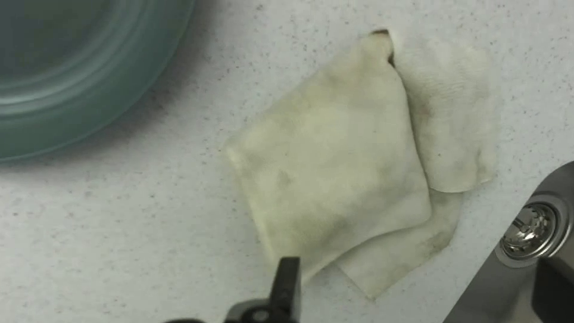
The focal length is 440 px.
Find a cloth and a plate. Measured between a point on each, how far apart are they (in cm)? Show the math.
Cloth: pixel (380, 130), depth ≈ 26.8 cm
Plate: pixel (58, 61), depth ≈ 24.0 cm
Difference in the image plane ≈ 18.3 cm
Depth difference = 26.8 - 24.0 = 2.8 cm
Total distance = √(difference in the image plane² + depth difference²) = √(18.3² + 2.8²) = 18.5 cm
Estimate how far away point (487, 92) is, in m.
0.287
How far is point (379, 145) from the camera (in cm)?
27.2
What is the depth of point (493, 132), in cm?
31.0
